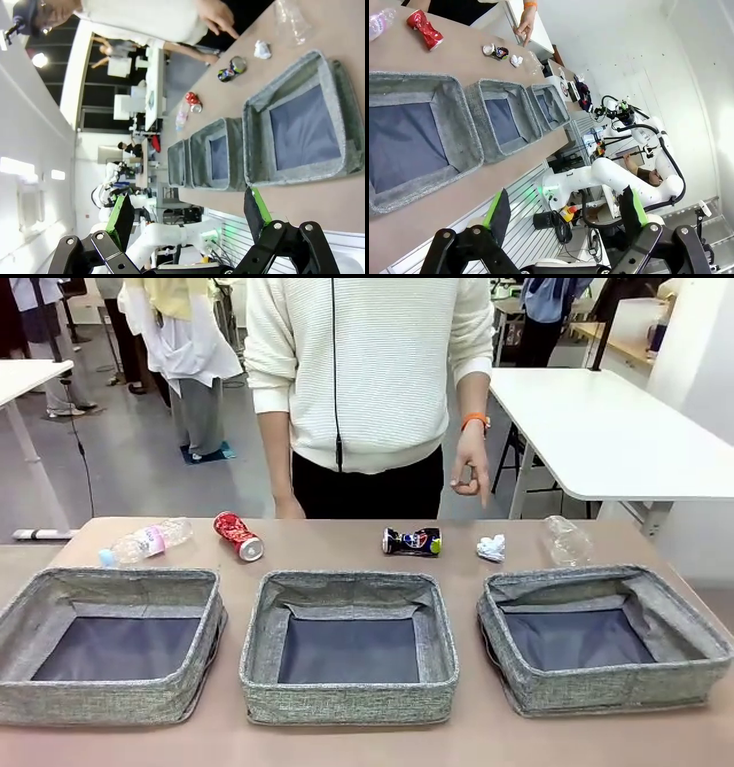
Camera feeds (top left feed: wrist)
Q1. In this picture, how far from the camera is the baskets at (x=257, y=143)?
A1. 52.1 cm.

Q2. In this picture, how far from the camera is the surface at (x=322, y=96)?
A2. 35.1 cm.

Q3. In this picture, how far from the camera is the surface at (x=205, y=246)?
A3. 99.7 cm.

